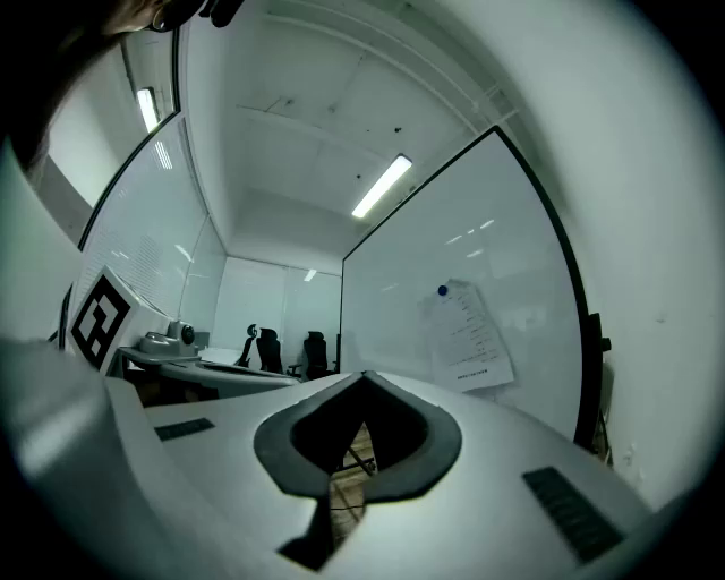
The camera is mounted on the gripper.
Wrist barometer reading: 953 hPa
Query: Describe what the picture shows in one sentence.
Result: A fisheye view of an office-like room with a whiteboard holding up a sheet of paper, black chairs near a table, and part of a pale gripper in the foreground.
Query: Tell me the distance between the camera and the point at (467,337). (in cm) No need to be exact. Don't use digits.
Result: Thirty-nine centimetres
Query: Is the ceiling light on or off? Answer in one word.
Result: On
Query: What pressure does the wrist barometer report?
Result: The wrist barometer reports 953 hPa.
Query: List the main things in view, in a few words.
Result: Whiteboard, paper, magnet, chairs, table, ceiling lights, black-and-white marker
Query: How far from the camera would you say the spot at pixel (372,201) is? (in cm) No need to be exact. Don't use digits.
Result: Two hundred twenty centimetres
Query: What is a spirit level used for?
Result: A spirit level is used to check whether a surface is perfectly horizontal or vertical.
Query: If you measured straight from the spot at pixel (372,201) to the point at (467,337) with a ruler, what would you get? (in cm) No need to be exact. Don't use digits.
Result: Two hundred twenty-five centimetres
